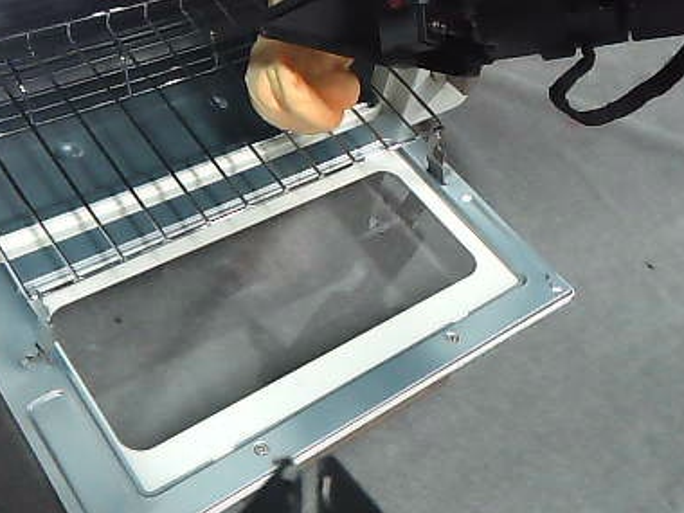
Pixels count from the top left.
Query: The spot at (x=621, y=128) is how far from the camera, in cm? Roughly is fine.
Result: 63 cm.
Query: The golden-orange bread seen at (x=296, y=80) is how far from the camera, in cm? Roughly is fine.
Result: 42 cm.
Query: The spot at (x=117, y=308) is how far from the camera, in cm? Roughly is fine.
Result: 44 cm.
Query: The spot at (x=364, y=296) is how far from the camera, in cm? Roughly is fine.
Result: 48 cm.
Query: The spot at (x=63, y=9) is how far from the camera, in cm? Roughly is fine.
Result: 52 cm.
Query: The spot at (x=438, y=414) is how far from the camera, in cm? Roughly is fine.
Result: 44 cm.
Query: how far the spot at (x=638, y=60) from the golden-orange bread seen at (x=296, y=80)
Give it in cm. Roughly is fine.
Result: 38 cm.
Query: Work out which of the spot at (x=638, y=60) and the spot at (x=54, y=58) is closer to the camera.
Result: The spot at (x=54, y=58).
